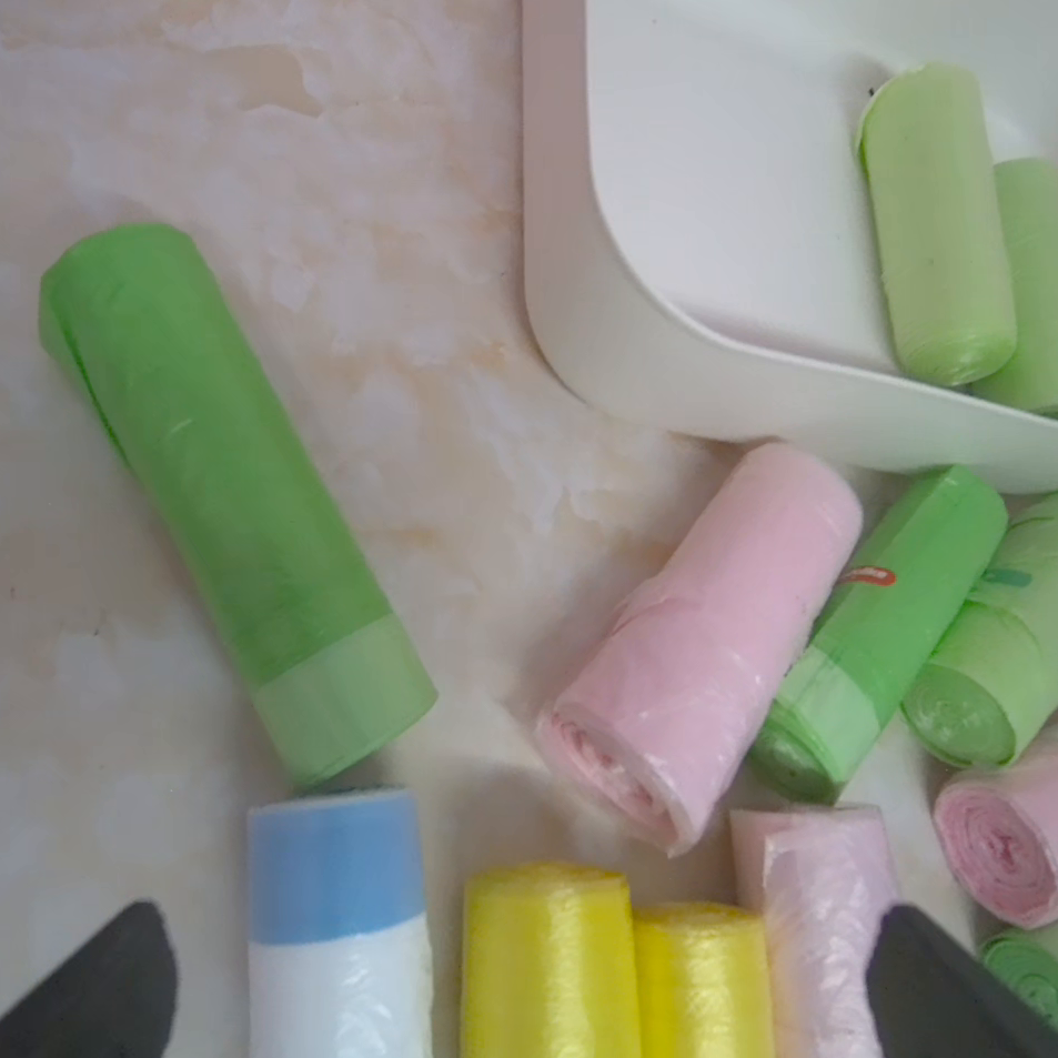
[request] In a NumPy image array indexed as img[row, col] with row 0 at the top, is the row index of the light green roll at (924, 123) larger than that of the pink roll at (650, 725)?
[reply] no
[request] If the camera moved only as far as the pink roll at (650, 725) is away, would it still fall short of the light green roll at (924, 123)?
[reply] yes
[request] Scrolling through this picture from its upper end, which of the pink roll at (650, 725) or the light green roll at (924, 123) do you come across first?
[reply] the light green roll
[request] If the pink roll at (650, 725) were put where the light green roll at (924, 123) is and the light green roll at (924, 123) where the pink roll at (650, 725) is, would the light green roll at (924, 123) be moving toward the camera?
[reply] yes
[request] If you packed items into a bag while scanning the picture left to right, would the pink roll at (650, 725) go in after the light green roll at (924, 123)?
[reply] no
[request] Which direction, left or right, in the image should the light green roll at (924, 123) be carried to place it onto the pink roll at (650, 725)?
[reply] left
